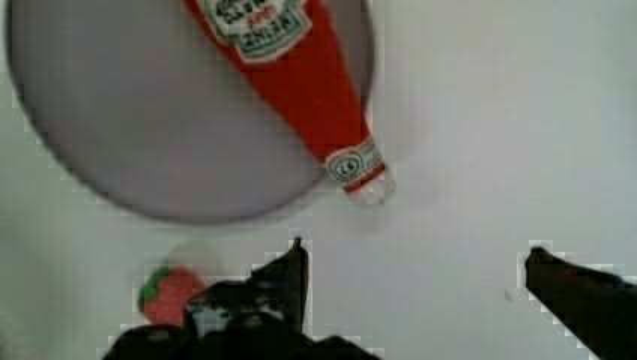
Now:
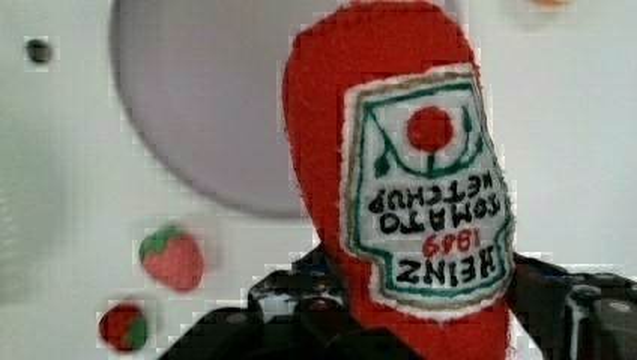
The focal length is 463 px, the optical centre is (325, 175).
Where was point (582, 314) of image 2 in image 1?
on the gripper
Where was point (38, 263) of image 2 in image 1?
out of view
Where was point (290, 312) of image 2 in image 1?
on the gripper
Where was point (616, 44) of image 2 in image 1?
out of view
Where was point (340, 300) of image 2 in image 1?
on the gripper
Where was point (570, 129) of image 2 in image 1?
[601, 96]
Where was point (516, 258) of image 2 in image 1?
on the gripper
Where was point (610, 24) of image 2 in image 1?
out of view
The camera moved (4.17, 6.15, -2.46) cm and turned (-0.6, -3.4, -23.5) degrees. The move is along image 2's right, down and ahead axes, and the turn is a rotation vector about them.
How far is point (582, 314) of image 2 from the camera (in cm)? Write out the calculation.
Match in image 1: it moves with the camera, so can't triangulate
Depth by eye ~ 11.4 cm
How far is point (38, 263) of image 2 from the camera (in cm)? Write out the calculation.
Match in image 1: out of view, so can't triangulate
Depth by eye ~ 39.6 cm
